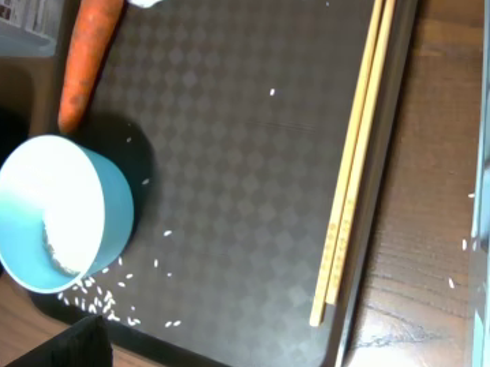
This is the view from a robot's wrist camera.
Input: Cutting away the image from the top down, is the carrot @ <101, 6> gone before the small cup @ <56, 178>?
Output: yes
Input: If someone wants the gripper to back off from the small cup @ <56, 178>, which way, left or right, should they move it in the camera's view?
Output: right
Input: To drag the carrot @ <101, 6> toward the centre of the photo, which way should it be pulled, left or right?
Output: right
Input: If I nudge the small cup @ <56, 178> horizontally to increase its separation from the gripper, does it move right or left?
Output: left
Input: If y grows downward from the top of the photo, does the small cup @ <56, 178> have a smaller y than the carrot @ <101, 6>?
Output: no
